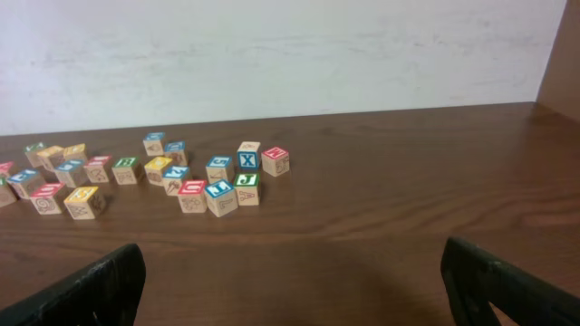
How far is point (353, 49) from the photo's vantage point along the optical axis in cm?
55.5

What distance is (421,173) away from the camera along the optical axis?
1.363ft

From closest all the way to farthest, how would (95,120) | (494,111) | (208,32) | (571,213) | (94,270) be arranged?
1. (94,270)
2. (571,213)
3. (208,32)
4. (494,111)
5. (95,120)

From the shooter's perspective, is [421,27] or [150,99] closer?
[421,27]

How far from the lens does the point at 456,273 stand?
0.088 meters

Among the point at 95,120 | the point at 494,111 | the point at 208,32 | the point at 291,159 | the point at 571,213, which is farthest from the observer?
the point at 95,120

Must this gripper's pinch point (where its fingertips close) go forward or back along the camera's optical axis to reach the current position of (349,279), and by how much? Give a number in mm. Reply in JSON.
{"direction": "forward", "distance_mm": 182}

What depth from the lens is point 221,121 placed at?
0.617m

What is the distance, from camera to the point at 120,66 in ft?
1.823

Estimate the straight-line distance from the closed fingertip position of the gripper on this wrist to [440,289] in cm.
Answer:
23.0

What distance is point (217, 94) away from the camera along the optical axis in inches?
23.31

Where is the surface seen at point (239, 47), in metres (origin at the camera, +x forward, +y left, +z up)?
(0.547, 0.089, 0.213)

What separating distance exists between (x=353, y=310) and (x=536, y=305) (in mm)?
213

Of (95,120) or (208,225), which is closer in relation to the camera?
(208,225)

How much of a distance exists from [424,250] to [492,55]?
0.480 meters

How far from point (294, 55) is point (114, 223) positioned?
1.345 ft

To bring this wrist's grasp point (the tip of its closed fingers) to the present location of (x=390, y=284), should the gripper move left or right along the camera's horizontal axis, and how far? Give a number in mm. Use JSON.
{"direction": "right", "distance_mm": 95}

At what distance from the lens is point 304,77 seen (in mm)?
579

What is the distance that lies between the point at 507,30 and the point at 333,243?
1.793 ft

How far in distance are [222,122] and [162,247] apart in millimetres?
339

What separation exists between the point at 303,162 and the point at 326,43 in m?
0.243

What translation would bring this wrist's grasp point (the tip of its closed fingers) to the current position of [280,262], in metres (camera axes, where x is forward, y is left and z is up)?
(0.206, 0.007, -0.068)

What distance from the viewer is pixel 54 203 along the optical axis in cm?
37.6

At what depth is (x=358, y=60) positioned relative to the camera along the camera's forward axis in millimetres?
566

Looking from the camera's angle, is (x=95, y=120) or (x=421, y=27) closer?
(x=421, y=27)

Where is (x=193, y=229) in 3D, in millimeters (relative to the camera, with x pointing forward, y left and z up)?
(350, 112, -81)

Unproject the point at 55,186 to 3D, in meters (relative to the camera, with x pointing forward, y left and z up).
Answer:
(0.385, 0.307, -0.034)
